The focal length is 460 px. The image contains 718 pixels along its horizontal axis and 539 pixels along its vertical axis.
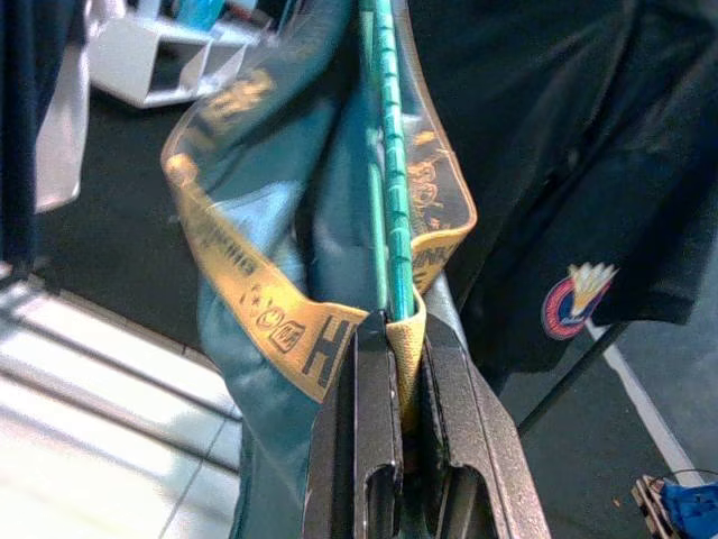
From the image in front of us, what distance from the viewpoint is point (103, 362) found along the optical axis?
1040 mm

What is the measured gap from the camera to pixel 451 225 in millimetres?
138

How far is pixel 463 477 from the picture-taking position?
0.209 feet

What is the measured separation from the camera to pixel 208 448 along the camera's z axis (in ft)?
3.167

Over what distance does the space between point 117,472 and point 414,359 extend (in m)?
0.991

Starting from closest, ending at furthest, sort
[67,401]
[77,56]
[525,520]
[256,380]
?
[525,520], [256,380], [77,56], [67,401]

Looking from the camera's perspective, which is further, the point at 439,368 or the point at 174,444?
the point at 174,444

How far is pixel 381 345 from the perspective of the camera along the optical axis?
8.0 cm

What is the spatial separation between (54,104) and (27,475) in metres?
0.640

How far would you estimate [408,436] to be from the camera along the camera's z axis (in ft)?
0.250

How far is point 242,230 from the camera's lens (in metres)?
0.159

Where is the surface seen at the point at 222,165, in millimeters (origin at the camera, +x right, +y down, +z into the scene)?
(-51, -35, 171)

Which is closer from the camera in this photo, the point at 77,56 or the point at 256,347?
the point at 256,347

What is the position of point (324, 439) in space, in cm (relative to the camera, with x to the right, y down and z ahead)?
(-0.5, 2.8, 6.9)

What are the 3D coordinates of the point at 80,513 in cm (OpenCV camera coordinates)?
(-48.3, 44.5, 78.9)

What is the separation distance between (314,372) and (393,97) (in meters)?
0.074

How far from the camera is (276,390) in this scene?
0.136 m

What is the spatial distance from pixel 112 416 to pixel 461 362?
3.477ft

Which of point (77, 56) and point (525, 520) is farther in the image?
point (77, 56)

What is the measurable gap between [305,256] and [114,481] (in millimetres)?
916

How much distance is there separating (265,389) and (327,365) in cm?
2.8

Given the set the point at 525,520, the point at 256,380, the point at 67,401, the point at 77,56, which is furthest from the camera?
the point at 67,401

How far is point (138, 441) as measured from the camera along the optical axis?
92.1cm
